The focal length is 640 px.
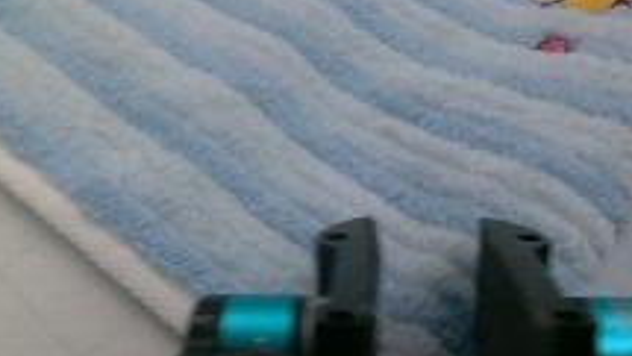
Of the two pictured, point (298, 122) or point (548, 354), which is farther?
point (298, 122)

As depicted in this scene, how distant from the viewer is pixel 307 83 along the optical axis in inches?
5.80

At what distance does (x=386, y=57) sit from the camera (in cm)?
15.3

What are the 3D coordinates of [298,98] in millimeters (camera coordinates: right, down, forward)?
(-4, -17, 145)

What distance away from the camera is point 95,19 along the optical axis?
0.517ft

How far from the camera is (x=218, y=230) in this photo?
12.2 cm

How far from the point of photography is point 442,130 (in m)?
0.14

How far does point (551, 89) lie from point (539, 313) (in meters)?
0.09

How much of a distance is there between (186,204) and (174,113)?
0.080 ft

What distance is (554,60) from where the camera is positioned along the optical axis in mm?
150

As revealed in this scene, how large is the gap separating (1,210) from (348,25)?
0.09 m

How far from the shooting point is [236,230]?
122 millimetres

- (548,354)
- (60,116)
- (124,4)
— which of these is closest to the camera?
(548,354)

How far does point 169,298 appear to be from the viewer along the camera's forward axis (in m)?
0.11

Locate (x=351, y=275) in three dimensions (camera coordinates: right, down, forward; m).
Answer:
(0.005, 0.012, 0.081)

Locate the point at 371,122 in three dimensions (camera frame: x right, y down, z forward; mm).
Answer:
(12, -12, 140)

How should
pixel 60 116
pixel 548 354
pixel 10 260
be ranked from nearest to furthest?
pixel 548 354 → pixel 10 260 → pixel 60 116

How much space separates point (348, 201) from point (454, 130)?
0.097 ft

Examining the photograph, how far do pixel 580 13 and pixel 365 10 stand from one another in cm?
5.5

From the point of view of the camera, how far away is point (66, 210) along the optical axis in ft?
0.41

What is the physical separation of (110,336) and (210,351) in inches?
1.60

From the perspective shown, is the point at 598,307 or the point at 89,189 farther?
the point at 89,189

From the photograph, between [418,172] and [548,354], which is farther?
[418,172]
